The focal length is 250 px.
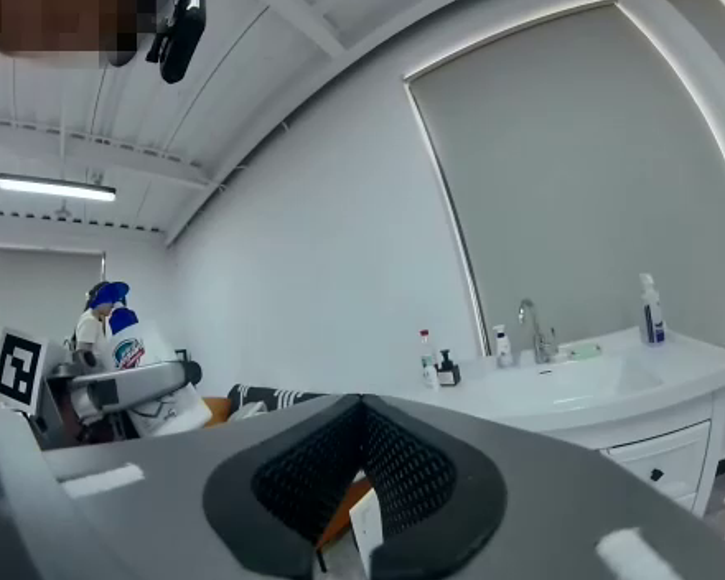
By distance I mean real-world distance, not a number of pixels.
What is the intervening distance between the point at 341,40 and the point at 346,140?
0.692 meters

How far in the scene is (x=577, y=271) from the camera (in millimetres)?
904

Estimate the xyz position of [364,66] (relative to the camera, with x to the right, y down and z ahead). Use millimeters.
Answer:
(15, -1521, 1317)

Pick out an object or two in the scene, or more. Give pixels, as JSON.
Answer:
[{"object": "sink", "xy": [595, 374]}]

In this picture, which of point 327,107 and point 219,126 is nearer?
point 327,107

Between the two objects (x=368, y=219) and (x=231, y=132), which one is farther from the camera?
(x=231, y=132)

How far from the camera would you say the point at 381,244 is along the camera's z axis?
128.1 cm

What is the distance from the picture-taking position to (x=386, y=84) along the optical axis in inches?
48.72

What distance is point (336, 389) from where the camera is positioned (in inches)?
57.79

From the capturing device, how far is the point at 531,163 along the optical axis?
97.8 centimetres

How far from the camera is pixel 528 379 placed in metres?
0.754

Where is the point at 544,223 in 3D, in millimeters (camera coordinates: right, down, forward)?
(847, -295, 974)

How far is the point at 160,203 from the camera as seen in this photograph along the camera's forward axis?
97.78 inches

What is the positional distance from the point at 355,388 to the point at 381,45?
224.9 centimetres

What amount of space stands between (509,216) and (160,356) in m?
1.320

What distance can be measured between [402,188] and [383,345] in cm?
82.0

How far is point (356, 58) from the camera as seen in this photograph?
1.211 meters
